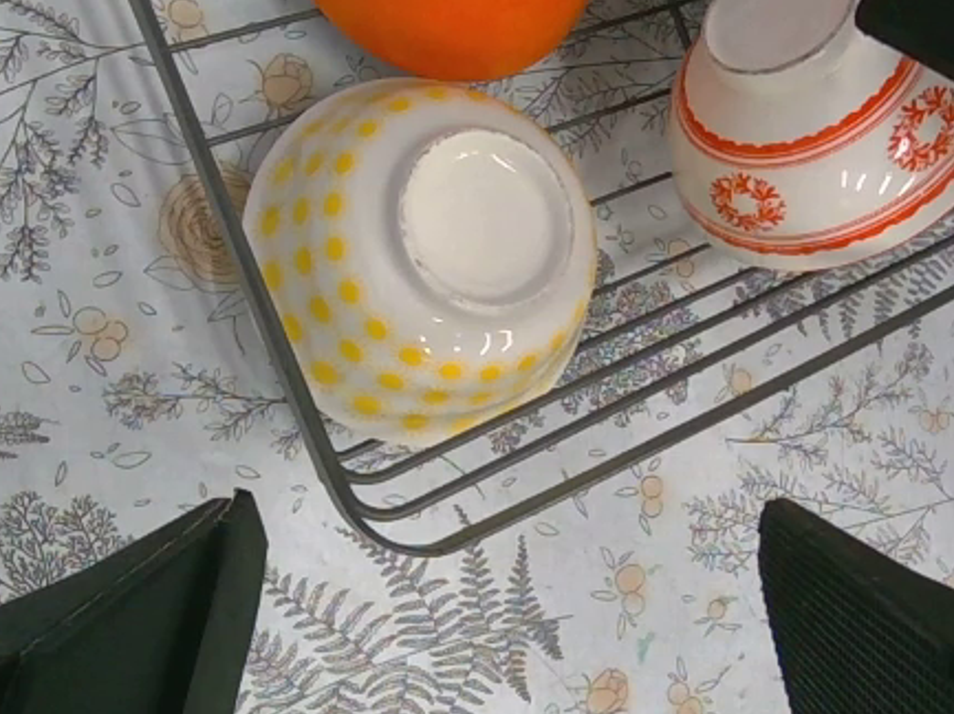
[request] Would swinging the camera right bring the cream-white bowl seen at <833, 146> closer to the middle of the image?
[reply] yes
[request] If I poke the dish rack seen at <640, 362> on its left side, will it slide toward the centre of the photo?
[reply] no
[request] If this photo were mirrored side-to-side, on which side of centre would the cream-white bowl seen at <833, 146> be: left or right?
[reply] left
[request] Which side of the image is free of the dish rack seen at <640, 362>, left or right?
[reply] left
